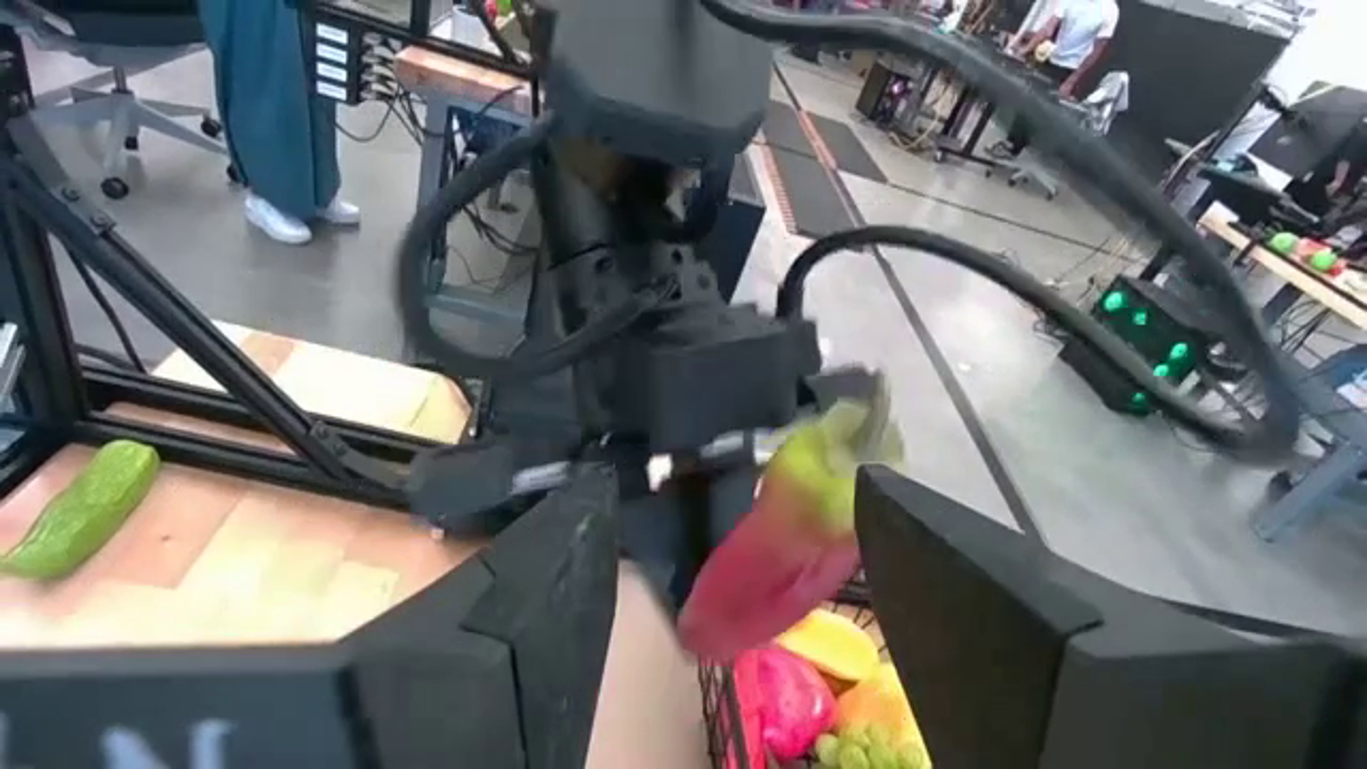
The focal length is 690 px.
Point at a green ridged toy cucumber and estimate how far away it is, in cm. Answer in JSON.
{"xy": [88, 511], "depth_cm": 47.1}
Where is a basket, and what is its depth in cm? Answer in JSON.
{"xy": [723, 695], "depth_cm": 49.9}
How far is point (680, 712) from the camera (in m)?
0.523
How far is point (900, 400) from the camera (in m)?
2.730
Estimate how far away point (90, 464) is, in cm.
50.0
